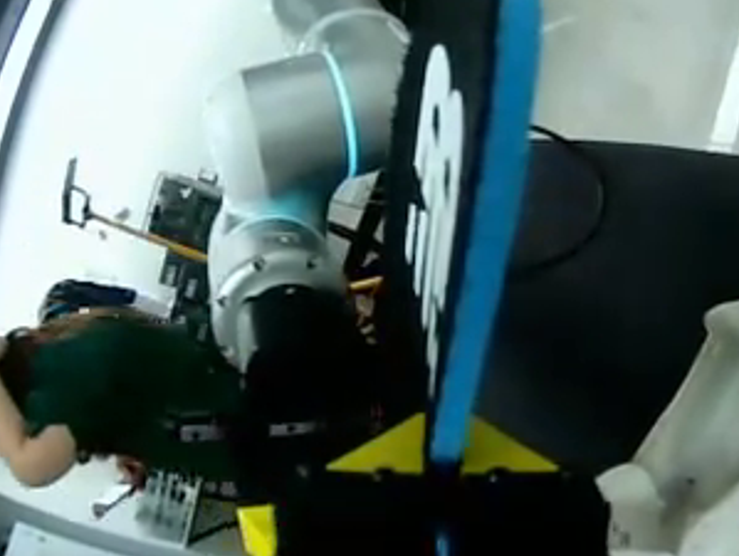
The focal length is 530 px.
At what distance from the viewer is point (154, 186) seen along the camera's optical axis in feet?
9.453

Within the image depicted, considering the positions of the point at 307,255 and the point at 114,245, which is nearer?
the point at 307,255

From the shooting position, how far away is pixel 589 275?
1.595 feet

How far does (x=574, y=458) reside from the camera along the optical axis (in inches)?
16.97

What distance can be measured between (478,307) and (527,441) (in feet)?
1.545

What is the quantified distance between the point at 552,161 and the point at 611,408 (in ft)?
1.062

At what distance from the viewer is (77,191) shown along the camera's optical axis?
7.108 feet

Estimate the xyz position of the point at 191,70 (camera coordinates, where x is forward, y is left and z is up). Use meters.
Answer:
(2.897, 1.128, 1.241)

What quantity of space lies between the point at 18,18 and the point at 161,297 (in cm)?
184.1

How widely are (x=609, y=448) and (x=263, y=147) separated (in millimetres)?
368

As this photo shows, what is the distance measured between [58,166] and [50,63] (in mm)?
676

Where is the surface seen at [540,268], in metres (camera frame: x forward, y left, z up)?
(0.566, -0.192, 0.010)

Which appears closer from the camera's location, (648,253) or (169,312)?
(648,253)

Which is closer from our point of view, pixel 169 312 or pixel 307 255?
pixel 307 255

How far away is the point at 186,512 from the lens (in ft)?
11.532

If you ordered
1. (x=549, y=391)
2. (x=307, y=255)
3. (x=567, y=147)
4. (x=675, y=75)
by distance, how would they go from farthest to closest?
(x=675, y=75)
(x=567, y=147)
(x=549, y=391)
(x=307, y=255)

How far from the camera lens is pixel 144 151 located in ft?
9.722

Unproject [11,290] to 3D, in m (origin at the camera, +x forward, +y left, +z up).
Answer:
(3.057, 2.558, -0.146)

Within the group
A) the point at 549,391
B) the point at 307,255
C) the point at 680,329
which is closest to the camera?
the point at 307,255

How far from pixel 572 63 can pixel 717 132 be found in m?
0.933

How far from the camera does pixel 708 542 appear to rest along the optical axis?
207mm

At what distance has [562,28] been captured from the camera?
2086 millimetres

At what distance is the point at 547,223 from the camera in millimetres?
577
